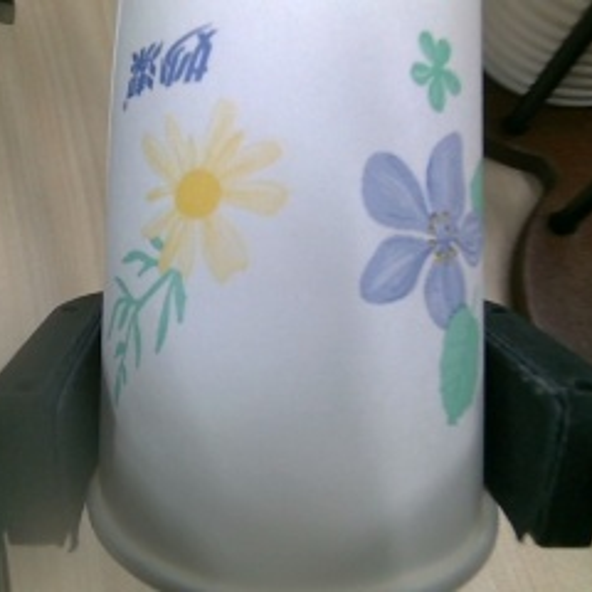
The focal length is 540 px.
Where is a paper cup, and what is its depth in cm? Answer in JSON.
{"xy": [289, 479], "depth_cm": 5.3}
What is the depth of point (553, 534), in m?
0.064
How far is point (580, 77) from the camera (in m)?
0.166
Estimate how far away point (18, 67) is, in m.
0.224
